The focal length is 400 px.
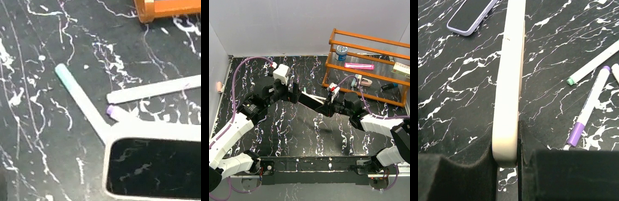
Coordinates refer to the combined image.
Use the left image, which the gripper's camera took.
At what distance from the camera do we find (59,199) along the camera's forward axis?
385mm

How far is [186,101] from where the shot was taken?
43.0 centimetres

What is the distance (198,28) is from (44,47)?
0.586 ft

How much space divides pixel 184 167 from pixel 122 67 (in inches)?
8.30

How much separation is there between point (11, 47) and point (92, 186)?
0.176 m

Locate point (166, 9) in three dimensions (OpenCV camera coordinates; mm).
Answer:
(74, -100, 444)

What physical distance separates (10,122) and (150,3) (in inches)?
7.59

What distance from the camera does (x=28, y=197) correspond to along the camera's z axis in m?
0.385

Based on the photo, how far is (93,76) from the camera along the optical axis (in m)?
0.438

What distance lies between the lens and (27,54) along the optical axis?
1.465 feet

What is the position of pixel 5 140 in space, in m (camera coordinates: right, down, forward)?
(-0.093, 0.040, 0.407)

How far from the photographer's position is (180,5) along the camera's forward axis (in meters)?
0.449

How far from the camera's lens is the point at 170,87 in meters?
0.428

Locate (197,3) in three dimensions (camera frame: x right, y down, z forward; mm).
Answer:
(110, -109, 450)

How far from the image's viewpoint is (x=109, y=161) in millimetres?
250

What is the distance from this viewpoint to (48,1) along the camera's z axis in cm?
47.4

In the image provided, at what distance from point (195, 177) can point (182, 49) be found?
8.94 inches
